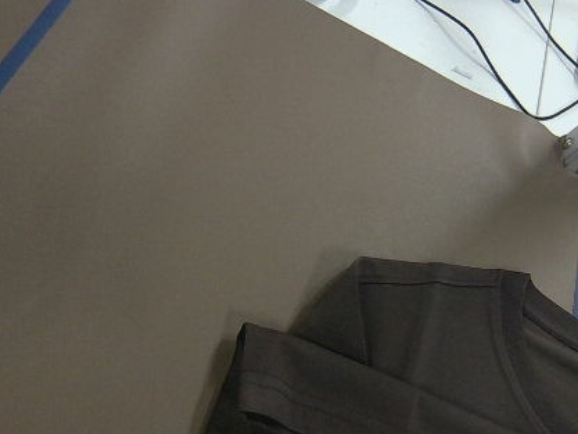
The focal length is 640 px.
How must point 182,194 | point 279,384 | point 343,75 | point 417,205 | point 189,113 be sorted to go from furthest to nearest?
1. point 343,75
2. point 417,205
3. point 189,113
4. point 182,194
5. point 279,384

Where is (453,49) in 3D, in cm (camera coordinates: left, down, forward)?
(-17.6, -17.9, 68.5)

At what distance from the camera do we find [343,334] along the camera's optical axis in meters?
0.374

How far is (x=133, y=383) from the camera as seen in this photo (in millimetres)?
325

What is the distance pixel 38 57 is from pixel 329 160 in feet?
0.611

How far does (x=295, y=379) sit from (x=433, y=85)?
0.260 m

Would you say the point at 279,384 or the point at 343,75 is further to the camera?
the point at 343,75

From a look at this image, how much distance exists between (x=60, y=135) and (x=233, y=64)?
12.5 cm

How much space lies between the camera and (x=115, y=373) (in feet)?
1.066

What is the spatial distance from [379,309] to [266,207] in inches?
3.67

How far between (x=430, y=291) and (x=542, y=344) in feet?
0.286

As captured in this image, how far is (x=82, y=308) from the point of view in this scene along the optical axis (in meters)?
0.334

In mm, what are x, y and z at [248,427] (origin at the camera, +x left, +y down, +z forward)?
(21, 110, 333)

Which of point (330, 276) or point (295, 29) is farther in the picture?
point (295, 29)

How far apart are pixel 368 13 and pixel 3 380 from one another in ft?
1.651

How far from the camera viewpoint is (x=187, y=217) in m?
0.377

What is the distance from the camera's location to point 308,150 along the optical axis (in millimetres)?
427

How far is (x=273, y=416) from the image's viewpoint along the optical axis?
0.336 meters

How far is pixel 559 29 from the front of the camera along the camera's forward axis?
764 mm

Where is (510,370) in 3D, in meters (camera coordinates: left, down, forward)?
(-0.142, 0.098, 0.403)

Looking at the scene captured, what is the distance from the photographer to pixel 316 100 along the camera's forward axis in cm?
44.8

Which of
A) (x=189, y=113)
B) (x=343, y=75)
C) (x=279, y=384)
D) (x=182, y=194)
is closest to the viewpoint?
(x=279, y=384)

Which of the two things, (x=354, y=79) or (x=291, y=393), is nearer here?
(x=291, y=393)
